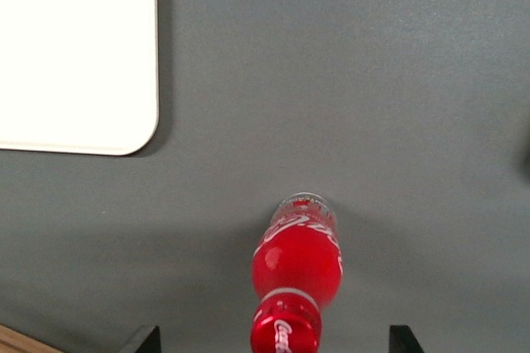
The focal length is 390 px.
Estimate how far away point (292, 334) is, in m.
0.146
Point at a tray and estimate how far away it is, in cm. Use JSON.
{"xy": [59, 49], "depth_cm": 30.4}
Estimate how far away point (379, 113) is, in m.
0.305
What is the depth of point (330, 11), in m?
0.292
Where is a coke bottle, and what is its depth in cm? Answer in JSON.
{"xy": [292, 295], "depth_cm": 15.9}
